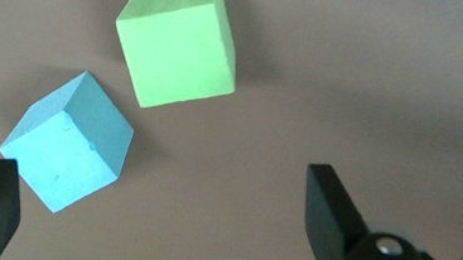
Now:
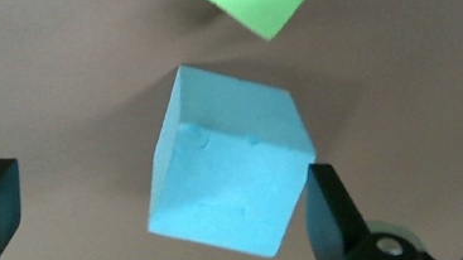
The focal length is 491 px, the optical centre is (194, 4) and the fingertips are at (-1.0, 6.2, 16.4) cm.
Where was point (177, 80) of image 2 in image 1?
[78, 78]
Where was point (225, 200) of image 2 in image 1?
[53, 165]
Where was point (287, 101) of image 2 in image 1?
[129, 135]
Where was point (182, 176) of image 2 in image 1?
[40, 135]
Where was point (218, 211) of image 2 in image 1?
[44, 168]
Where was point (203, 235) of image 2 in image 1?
[26, 176]
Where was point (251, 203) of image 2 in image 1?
[65, 176]
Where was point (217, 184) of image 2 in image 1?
[55, 155]
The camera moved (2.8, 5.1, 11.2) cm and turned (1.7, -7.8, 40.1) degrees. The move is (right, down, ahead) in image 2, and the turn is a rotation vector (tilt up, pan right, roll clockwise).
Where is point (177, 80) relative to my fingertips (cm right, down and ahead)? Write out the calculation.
Match in image 1: (78, 78)
Lens distortion: small
Corrected for the turn = (78, 78) rotated by (-1.7, 7.8, -40.1) degrees = (220, 125)
Shift in y = 125 - 80 = 45 px
Pixels from centre = 125 - 4 = 121 px
Depth = (focal length · move down - pixels from centre · move ahead) / shift = (491 · 5.1 - 121 · 11.2) / 45 = (2504.1 - 1355.2) / 45 = 1148.9 / 45 = 25.5 cm
Right of the camera = (x - centre x) · depth / focal length = (177 - 194) · 25.5 / 491 = -0.9 cm
Down from the camera = (y - centre y) · depth / focal length = (80 - 4) · 25.5 / 491 = 3.9 cm
Offset = (right, down, depth) - fingertips = (-0.9, 3.9, 25.5) - (-1.0, 6.2, 16.4) = (0.1, -2.3, 9.1) cm
Between the fingers? no
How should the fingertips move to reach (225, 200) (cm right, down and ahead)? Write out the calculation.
Match in image 1: (53, 165)
Lens distortion: small
Corrected for the turn = (53, 165) rotated by (-1.7, 7.8, -40.1) degrees = (257, 209)
Shift in x = 257 - 225 = 32 px
Pixels from centre = 257 - 194 = 63 px
Depth = (focal length · move right - pixels from centre · move ahead) / shift = (491 · 2.8 - 63 · 11.2) / 32 = (1374.8 - 705.6) / 32 = 669.2 / 32 = 20.9 cm
Right of the camera = (x - centre x) · depth / focal length = (225 - 194) · 20.9 / 491 = 1.3 cm
Down from the camera = (y - centre y) · depth / focal length = (200 - 4) · 20.9 / 491 = 8.3 cm
Offset = (right, down, depth) - fingertips = (1.3, 8.3, 20.9) - (-1.0, 6.2, 16.4) = (2.3, 2.1, 4.5) cm
Between the fingers? no
